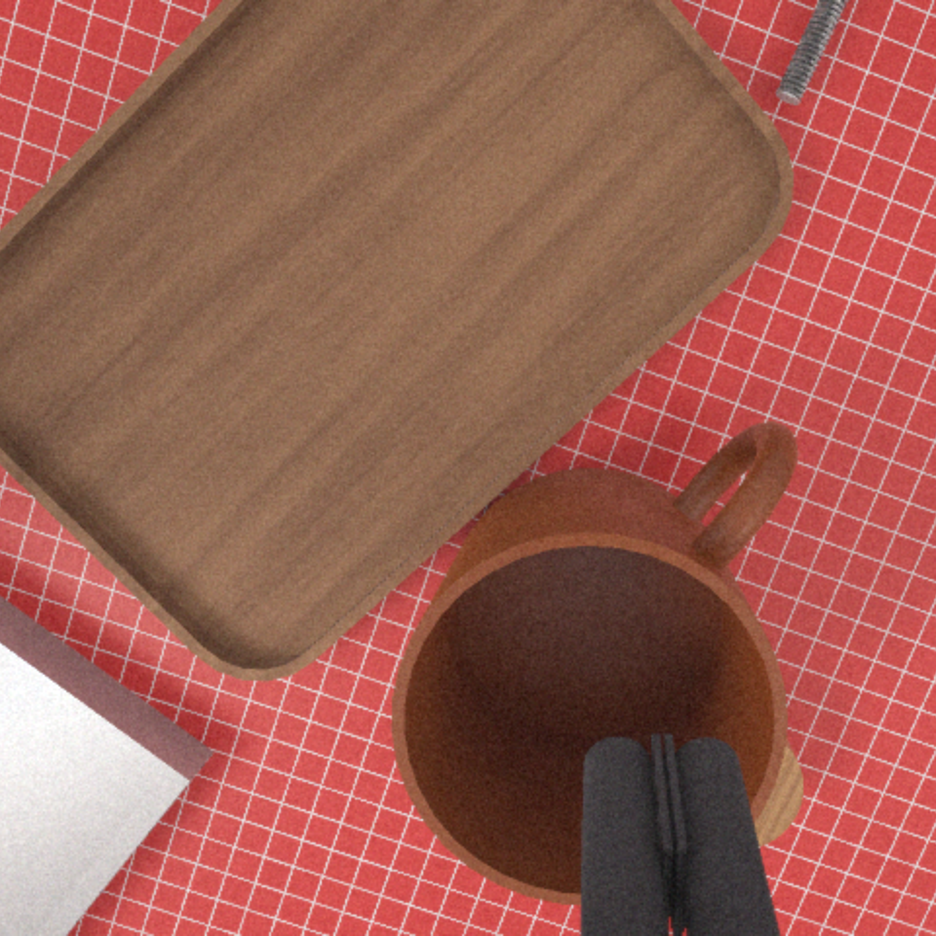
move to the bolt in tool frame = 0.050 meters to the right, then 0.119 meters up, then 0.167 meters forward
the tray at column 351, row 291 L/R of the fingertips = left
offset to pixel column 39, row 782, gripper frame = 0.193 meters to the left, then 0.106 meters down, then 0.140 meters forward
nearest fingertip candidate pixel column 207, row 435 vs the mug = the mug
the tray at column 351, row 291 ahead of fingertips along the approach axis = 0.164 meters
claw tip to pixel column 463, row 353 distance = 0.172 meters
